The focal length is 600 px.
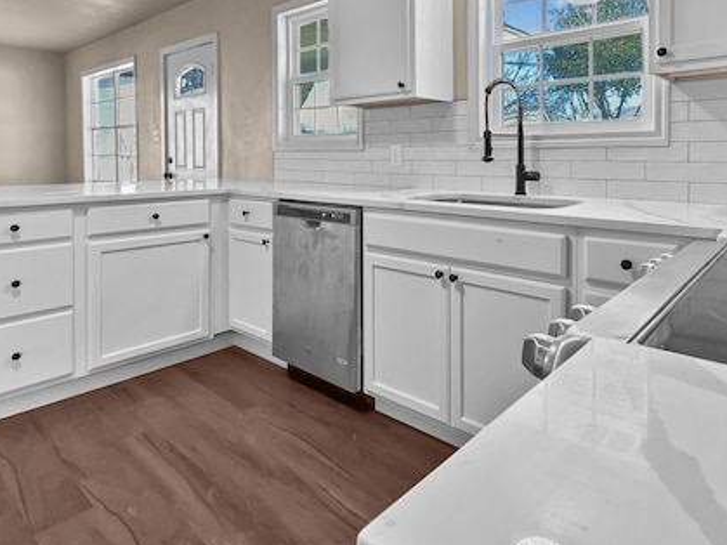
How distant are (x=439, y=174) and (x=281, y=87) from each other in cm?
162

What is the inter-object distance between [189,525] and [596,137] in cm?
210

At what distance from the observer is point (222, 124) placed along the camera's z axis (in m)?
4.78

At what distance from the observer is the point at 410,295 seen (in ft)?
7.88

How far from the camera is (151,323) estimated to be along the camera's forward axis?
3204 mm

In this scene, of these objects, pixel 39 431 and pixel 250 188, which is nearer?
pixel 39 431

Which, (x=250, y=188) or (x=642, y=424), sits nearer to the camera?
(x=642, y=424)

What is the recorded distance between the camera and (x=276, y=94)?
13.8 ft

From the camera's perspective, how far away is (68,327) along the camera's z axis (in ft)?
9.45

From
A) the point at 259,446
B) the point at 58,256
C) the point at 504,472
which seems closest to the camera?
the point at 504,472

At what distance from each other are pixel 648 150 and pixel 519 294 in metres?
0.89

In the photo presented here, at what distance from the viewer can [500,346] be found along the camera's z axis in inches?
82.2

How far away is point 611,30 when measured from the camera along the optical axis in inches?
96.9

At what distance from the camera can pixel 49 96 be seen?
7789 mm

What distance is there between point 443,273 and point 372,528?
6.42 ft

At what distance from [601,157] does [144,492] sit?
2153mm

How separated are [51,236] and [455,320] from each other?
182 cm

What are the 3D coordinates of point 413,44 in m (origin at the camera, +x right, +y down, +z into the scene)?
(0.24, -1.06, 2.79)

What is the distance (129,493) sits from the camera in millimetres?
2078

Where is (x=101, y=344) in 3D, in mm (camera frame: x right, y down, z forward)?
(-1231, 343, 3007)

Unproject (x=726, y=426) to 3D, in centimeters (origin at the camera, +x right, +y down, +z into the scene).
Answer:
(25, 11, 40)

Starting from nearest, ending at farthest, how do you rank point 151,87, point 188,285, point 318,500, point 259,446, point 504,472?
point 504,472 < point 318,500 < point 259,446 < point 188,285 < point 151,87

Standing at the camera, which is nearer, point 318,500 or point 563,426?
point 563,426
